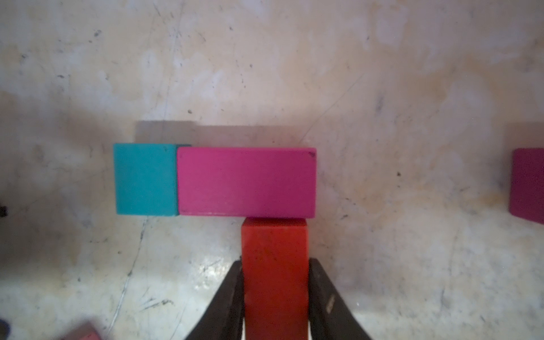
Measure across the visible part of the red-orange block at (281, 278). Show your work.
Physical size ~ 2.8 cm
Edge pixels: (243, 278), (308, 278)
Size in pixels = 308 - 243 = 65 px
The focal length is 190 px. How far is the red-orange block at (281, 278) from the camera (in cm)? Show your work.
Distance from the camera = focal length * physical size / size in pixels = 190 * 2.8 / 65 = 8.2 cm
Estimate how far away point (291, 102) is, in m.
0.093
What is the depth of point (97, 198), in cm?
10.2
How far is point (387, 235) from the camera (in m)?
0.095
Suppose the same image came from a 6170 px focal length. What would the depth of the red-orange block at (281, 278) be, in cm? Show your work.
Distance from the camera = focal length * physical size / size in pixels = 6170 * 2.8 / 65 = 265.8 cm
